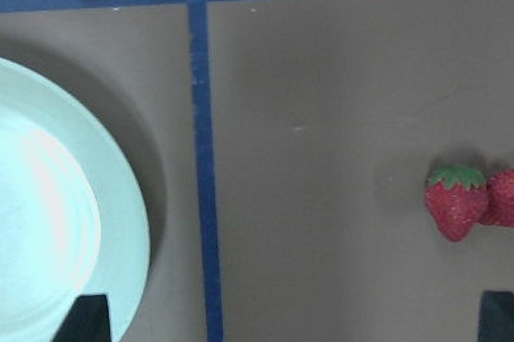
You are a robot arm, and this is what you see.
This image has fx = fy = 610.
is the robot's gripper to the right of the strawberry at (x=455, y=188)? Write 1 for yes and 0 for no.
0
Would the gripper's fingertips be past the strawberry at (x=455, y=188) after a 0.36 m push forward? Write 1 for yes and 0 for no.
1
